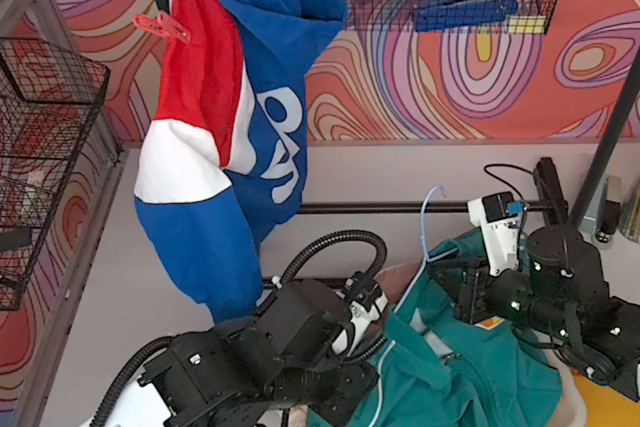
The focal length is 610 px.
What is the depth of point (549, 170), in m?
1.152
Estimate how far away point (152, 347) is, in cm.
50.1
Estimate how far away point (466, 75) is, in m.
1.153
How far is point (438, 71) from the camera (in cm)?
115.0
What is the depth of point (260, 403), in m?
0.498
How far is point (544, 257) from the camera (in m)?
0.593
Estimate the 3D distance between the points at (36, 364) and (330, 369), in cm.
66.1
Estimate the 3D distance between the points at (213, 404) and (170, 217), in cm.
19.4
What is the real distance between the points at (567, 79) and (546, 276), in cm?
67.4
